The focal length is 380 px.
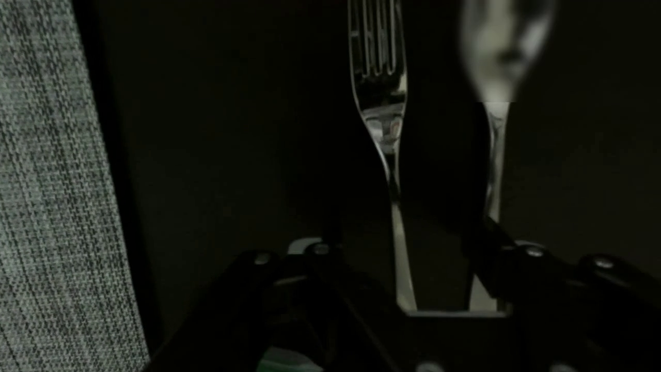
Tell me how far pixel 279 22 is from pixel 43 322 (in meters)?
0.178

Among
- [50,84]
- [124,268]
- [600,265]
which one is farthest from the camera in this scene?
[124,268]

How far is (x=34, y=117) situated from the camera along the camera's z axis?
0.153 meters

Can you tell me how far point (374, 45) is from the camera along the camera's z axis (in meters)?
0.150

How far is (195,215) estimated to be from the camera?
175 mm

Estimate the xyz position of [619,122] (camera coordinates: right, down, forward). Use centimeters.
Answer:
(12.2, -2.7, 16.0)

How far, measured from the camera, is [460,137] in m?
0.163

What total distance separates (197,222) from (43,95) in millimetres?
79

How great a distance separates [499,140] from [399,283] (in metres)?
0.079

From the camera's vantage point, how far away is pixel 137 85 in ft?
0.514

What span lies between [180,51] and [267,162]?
56 mm

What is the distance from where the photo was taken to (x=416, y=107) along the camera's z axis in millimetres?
159

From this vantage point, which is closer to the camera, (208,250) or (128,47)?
(128,47)

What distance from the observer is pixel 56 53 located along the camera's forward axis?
0.147 metres

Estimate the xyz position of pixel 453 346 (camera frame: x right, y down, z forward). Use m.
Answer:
(0.027, 0.035, 0.083)

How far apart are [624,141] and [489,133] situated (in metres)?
0.058

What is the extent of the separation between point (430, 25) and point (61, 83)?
0.486 ft

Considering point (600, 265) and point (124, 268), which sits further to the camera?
point (124, 268)

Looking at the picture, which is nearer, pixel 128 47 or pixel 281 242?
pixel 128 47

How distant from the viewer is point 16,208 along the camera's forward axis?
0.536 feet

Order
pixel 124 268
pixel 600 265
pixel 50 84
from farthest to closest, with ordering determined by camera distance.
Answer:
pixel 124 268
pixel 50 84
pixel 600 265

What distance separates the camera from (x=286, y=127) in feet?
0.532

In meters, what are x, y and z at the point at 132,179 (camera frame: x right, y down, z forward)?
(-0.089, -0.004, 0.169)
